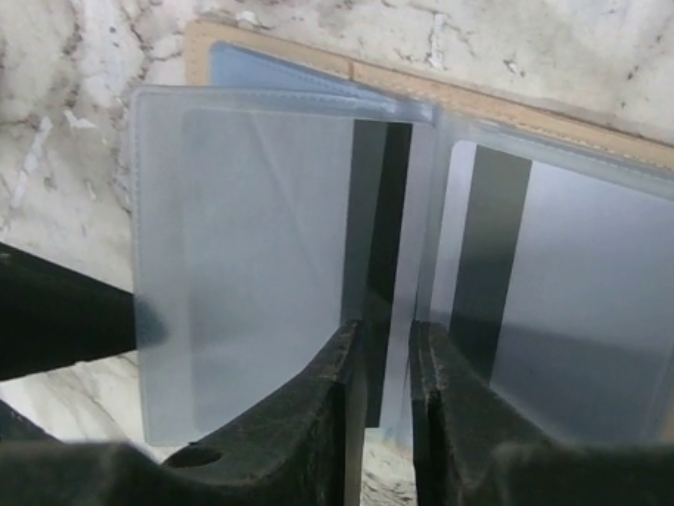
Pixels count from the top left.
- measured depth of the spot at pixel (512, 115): 13.0 cm
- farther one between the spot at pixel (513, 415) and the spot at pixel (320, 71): the spot at pixel (320, 71)
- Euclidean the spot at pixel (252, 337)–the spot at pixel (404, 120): 6.5 cm
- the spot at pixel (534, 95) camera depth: 12.6 cm
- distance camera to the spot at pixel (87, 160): 24.4 cm
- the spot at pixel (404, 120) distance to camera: 14.4 cm
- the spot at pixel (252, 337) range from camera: 16.2 cm
